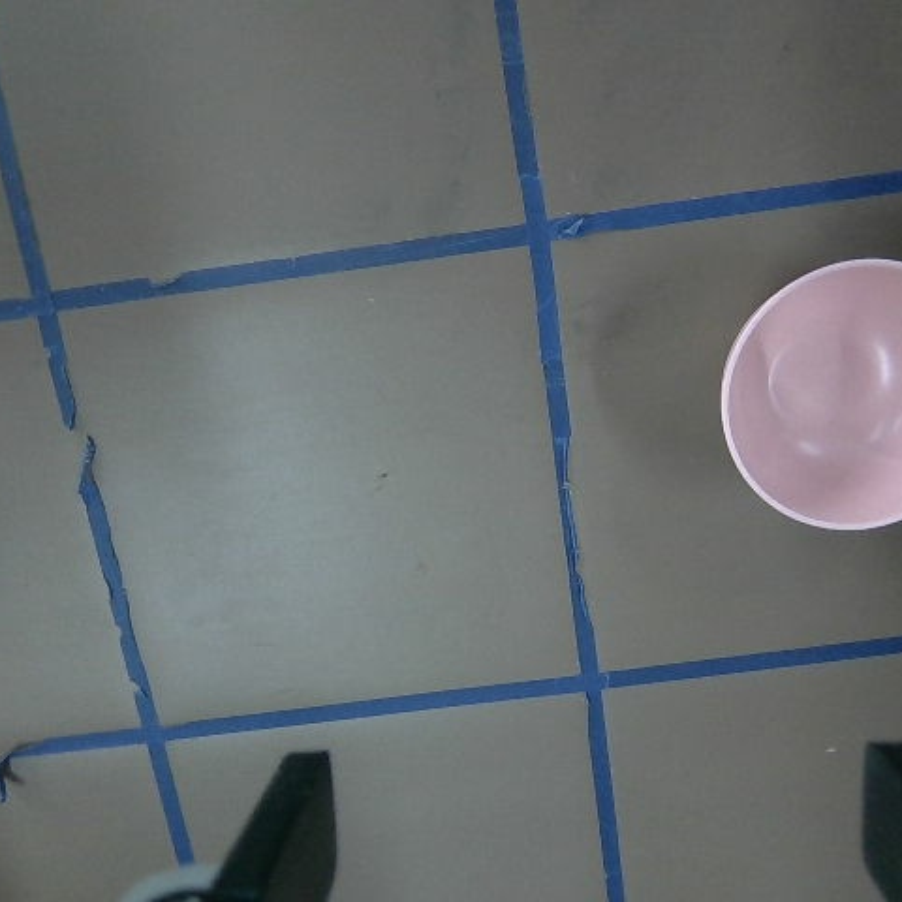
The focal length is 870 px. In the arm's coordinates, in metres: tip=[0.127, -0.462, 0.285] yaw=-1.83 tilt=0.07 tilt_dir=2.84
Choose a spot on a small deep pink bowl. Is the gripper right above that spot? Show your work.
Small deep pink bowl: at (859, 376)
Going straight down, the gripper lands at: (557, 470)
Gap right in the image ~ 0.150 m
Gap up in the image ~ 0.045 m
Image right, in the arm's axes = (cos(yaw), sin(yaw)) = (cos(-1.83), sin(-1.83)) = (-0.256, -0.967)
Image up, in the arm's axes = (-sin(yaw), cos(yaw)) = (0.967, -0.256)
Move = gap right * image right + gap up * image up = 0.150 * (-0.256, -0.967) + 0.045 * (0.967, -0.256) = (0.005, -0.157) m
New position = tip + move = (0.127, -0.462) + (0.005, -0.157) = (0.132, -0.619) m
Distance to move = sqrt(0.005**2 + (-0.157)**2) = 0.157 m
Lined up (within 0.02 m)? 0.157 >= 0.02, so no
